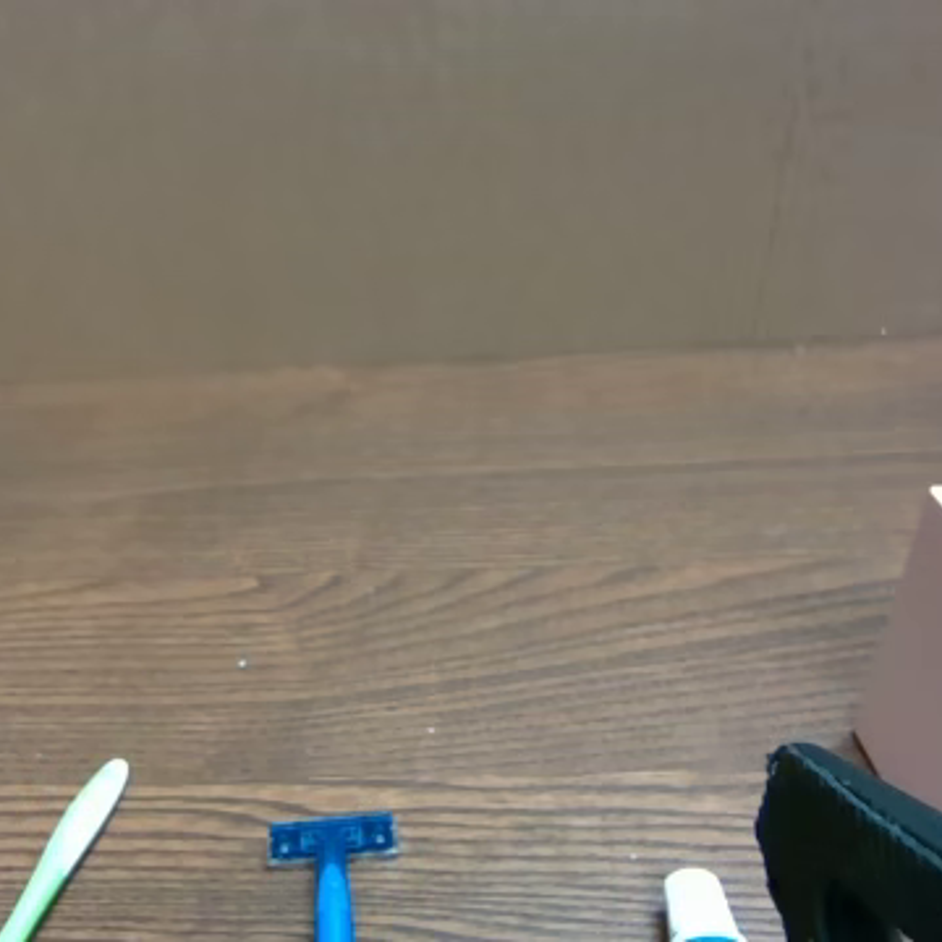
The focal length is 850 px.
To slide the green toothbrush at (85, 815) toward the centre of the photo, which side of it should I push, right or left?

left

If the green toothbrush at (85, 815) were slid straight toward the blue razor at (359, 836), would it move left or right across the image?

right

